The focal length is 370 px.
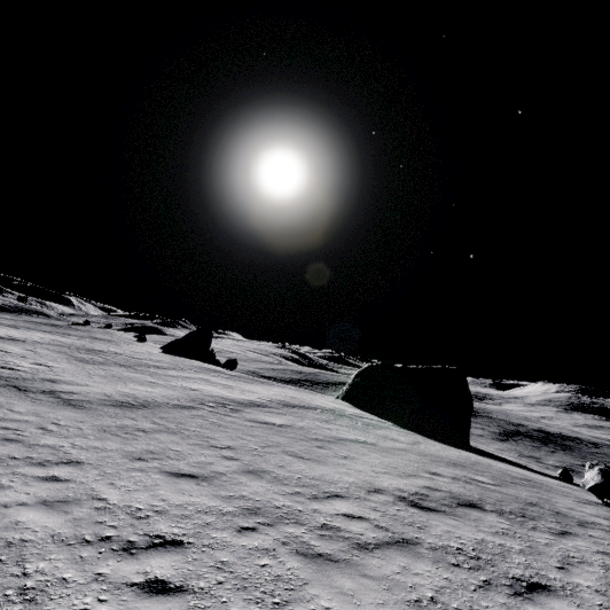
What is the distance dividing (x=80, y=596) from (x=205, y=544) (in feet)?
5.89

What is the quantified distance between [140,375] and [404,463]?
19.0 metres

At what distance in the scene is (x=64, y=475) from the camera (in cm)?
762

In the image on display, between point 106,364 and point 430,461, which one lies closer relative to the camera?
point 430,461

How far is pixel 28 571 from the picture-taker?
180 inches

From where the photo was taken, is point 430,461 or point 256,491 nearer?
point 256,491

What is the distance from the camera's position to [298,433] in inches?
587

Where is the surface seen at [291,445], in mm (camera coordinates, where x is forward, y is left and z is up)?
(12867, 405, -4921)

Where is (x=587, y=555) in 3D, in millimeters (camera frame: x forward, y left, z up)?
(7388, -5988, -5312)

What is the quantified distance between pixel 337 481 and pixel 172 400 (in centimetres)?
1098

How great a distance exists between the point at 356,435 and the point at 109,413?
1004 centimetres

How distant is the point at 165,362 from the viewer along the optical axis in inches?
1456

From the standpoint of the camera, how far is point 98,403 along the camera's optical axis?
15078 mm

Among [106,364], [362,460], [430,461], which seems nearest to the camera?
[362,460]

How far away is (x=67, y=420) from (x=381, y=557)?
34.2 feet

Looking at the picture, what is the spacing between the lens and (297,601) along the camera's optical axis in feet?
15.1

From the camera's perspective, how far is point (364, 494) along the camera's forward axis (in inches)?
353

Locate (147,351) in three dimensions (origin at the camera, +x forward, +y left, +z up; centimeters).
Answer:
(4790, 1969, -598)

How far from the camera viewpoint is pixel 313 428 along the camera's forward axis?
16.7 m

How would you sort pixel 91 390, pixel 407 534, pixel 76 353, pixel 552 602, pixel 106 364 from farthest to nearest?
pixel 76 353 → pixel 106 364 → pixel 91 390 → pixel 407 534 → pixel 552 602

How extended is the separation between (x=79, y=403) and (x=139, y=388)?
5.68m

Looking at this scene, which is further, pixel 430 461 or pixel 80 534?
pixel 430 461

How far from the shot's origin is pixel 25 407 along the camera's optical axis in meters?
12.8
